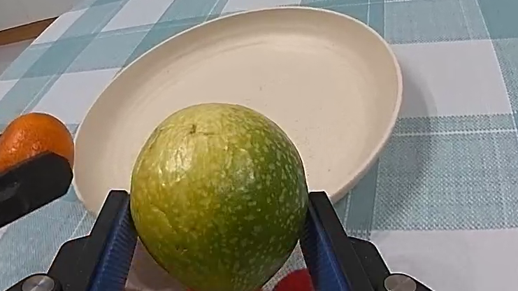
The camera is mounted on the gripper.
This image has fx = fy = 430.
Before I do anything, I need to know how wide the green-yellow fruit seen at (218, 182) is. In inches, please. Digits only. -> 1.8
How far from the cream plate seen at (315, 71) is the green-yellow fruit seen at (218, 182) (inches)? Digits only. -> 7.4
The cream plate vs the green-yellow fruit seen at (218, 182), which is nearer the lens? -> green-yellow fruit
